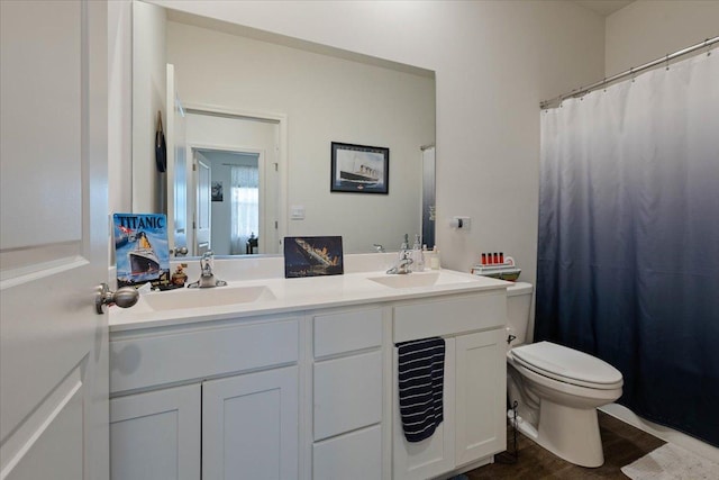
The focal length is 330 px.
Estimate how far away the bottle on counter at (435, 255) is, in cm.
191.6
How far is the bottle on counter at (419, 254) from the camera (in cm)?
187.5
